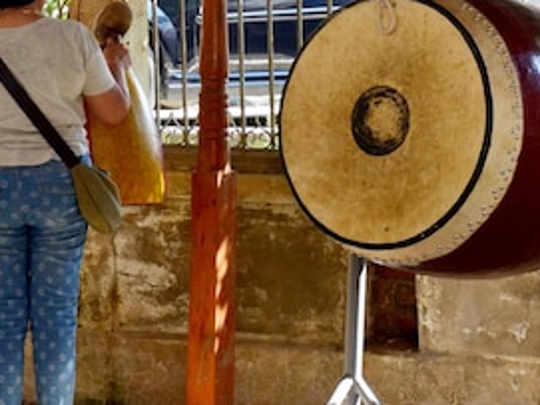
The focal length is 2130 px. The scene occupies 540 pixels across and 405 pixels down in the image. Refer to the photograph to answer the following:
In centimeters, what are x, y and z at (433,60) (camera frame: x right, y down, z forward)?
(47, -41, 618)

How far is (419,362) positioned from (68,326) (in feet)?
4.15

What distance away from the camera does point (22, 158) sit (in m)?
6.90

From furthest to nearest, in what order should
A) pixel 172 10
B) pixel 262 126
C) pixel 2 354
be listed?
1. pixel 172 10
2. pixel 262 126
3. pixel 2 354

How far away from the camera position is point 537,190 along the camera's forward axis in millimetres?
6007

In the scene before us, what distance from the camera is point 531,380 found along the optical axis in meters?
7.25

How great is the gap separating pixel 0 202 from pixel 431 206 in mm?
1577

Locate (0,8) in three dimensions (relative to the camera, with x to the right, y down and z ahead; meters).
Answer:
(-0.88, -0.63, 6.95)

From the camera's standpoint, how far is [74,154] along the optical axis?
691 centimetres

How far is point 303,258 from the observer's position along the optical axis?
773 cm

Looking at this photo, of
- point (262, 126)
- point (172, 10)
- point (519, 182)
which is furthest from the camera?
point (172, 10)

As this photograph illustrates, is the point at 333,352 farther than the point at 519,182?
Yes

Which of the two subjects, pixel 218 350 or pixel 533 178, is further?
pixel 218 350

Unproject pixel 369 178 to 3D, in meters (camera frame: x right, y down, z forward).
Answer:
(0.29, -0.07, 6.30)

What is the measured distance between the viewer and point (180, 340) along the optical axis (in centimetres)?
799

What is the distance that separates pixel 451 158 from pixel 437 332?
149 centimetres

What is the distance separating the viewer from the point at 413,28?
624 centimetres

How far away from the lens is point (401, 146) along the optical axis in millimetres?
6233

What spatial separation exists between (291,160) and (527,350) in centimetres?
126

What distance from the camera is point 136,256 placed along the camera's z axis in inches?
317

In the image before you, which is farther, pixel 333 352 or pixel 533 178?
pixel 333 352

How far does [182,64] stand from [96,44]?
43.3 inches

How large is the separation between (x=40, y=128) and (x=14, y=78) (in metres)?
0.18
